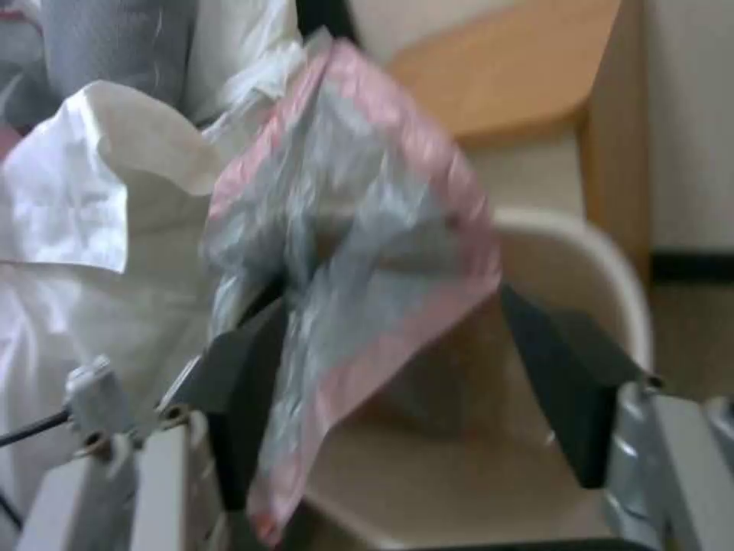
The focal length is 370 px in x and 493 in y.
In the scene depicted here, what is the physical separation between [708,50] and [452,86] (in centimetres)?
35.3

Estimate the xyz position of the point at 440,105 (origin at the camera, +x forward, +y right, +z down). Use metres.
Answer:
(0.452, 0.088, -0.156)

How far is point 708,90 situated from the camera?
1.695ft

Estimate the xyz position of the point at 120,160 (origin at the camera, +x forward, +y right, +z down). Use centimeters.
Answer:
(36.2, -24.3, -8.6)

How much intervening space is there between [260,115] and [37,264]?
334mm

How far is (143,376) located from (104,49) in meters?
0.382

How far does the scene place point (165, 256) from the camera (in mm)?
454

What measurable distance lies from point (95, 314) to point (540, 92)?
50.9 cm

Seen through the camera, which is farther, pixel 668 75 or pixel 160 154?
pixel 668 75

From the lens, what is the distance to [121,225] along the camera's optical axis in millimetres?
355

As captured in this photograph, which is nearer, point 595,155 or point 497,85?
point 595,155

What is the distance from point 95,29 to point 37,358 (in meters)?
0.389

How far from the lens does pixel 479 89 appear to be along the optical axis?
1.412 feet

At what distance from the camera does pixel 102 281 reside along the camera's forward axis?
425 mm

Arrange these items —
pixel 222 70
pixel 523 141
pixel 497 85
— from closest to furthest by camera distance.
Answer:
pixel 523 141, pixel 497 85, pixel 222 70

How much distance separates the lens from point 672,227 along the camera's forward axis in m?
0.641

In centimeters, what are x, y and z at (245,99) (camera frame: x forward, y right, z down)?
(60.4, -19.9, -21.8)

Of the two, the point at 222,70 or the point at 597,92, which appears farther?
the point at 222,70

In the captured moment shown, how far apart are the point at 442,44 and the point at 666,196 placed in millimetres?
424

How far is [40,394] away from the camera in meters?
0.385

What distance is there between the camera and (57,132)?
0.365 meters

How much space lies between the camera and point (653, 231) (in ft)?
2.188

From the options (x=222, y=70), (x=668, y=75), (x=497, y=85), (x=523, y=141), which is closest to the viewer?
(x=523, y=141)
